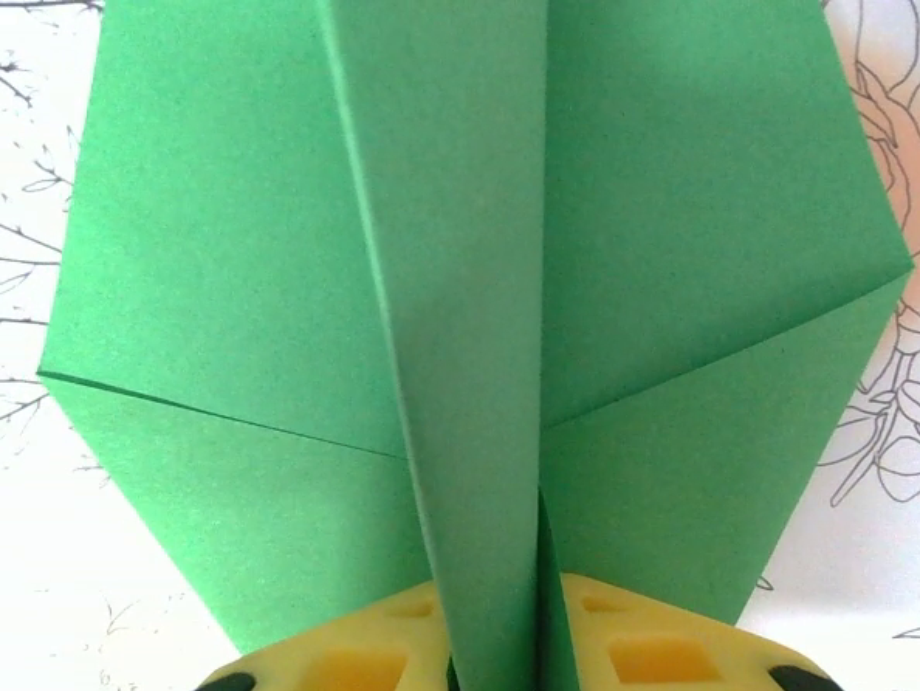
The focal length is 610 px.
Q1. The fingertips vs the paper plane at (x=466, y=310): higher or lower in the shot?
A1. lower

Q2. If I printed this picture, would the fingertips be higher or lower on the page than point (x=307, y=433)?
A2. lower

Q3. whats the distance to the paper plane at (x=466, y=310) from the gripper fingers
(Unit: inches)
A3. 2.3 inches

